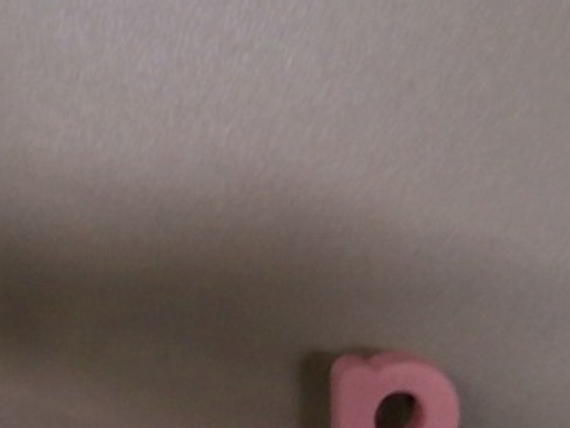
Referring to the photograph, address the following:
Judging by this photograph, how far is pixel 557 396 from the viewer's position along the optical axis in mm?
166

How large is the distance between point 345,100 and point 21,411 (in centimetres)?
9.3

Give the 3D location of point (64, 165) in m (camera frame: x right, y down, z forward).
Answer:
(-0.044, -0.010, 0.145)

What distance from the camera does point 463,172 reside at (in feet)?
0.515

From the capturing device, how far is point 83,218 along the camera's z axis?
0.147m

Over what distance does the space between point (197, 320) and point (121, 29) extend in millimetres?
60

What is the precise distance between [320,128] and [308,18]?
0.021m

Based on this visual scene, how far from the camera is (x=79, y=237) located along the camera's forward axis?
0.147 meters

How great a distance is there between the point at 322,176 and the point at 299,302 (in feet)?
0.086

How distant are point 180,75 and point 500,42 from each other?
62 millimetres

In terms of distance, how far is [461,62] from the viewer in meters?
0.154

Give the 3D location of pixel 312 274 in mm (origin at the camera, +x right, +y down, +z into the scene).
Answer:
(5, 13, 155)

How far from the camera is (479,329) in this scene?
0.162m

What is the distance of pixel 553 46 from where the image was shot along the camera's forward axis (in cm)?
15.6

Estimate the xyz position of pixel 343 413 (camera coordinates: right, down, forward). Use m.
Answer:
(0.012, 0.041, 0.152)

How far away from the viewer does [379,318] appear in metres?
0.158

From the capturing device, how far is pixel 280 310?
155mm

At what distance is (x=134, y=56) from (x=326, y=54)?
1.45 inches
